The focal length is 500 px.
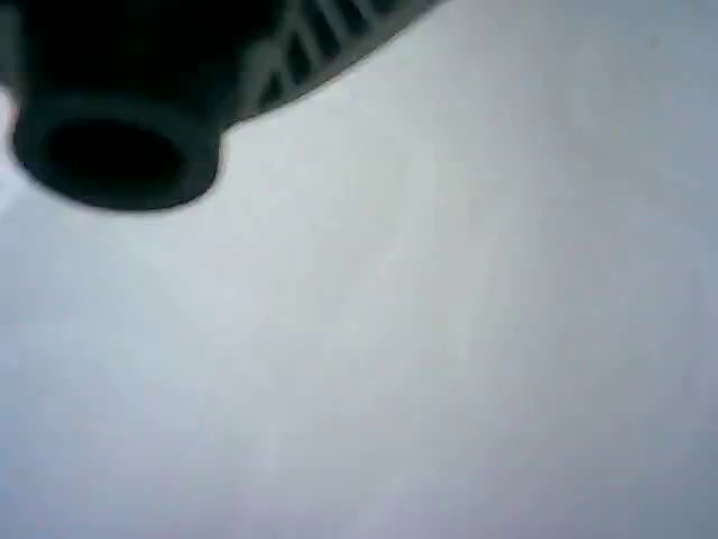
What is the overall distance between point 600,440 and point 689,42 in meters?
0.185

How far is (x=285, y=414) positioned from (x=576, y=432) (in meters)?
0.146

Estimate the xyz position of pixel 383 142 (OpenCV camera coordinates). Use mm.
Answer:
(5, -53, 210)

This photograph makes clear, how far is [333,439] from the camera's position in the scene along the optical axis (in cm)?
25.7

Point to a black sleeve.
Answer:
(113, 157)

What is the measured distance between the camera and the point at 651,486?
0.265 m

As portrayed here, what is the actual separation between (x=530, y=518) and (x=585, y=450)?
4.9 centimetres

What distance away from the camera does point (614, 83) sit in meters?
0.201

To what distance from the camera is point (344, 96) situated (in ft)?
0.670

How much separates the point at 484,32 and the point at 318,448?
0.676ft

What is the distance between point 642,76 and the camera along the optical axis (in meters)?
0.201

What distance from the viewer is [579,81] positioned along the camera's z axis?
201 millimetres

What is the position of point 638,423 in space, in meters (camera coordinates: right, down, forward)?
(0.133, 0.076, 0.253)

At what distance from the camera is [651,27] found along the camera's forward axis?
0.638ft

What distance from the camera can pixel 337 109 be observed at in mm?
206
